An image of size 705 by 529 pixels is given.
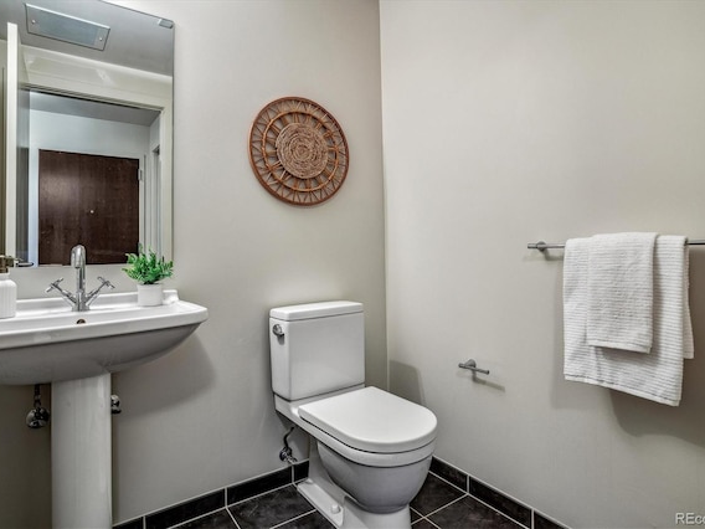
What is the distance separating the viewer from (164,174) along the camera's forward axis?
158 cm

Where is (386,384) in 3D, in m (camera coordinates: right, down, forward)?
(0.18, 0.64, 2.19)

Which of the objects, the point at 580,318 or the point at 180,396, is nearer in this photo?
the point at 580,318

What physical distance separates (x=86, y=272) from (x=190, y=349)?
0.46 m

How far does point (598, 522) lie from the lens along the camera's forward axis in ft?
4.35

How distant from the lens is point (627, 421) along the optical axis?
1.26 m

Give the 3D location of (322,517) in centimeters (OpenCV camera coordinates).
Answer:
(-12, 100, 163)

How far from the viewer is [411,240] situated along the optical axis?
203 cm

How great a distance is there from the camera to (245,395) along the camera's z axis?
1.76 metres

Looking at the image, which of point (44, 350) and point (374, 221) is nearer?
point (44, 350)

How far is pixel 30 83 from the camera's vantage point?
1.39m

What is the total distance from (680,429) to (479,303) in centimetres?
74

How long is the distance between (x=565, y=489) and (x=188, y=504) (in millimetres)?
1401

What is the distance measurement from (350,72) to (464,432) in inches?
70.7

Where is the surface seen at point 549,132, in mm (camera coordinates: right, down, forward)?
(699, -469, 1446)

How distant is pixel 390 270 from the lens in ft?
7.10

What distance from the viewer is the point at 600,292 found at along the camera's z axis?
1.22 m

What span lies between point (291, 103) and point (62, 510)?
1702mm

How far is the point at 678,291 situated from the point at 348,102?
63.0 inches

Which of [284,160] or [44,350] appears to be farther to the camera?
[284,160]

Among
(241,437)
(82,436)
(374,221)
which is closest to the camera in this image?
(82,436)

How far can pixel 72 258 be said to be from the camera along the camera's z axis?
137cm

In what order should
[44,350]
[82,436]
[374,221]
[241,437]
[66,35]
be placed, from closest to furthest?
[44,350]
[82,436]
[66,35]
[241,437]
[374,221]
